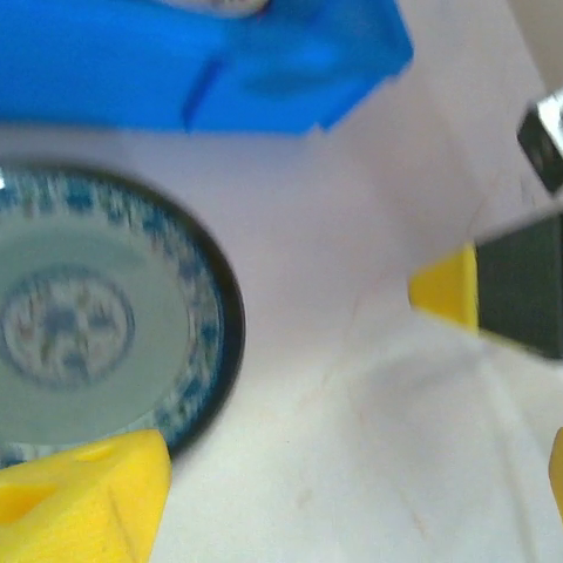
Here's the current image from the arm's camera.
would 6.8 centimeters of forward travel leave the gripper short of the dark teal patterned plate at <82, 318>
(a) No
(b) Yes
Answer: b
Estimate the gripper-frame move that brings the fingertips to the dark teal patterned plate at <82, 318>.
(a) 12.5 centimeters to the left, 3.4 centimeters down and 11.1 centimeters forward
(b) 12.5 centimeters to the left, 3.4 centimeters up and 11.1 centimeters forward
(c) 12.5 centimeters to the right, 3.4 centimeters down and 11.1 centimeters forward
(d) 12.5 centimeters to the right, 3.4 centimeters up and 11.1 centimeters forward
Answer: a
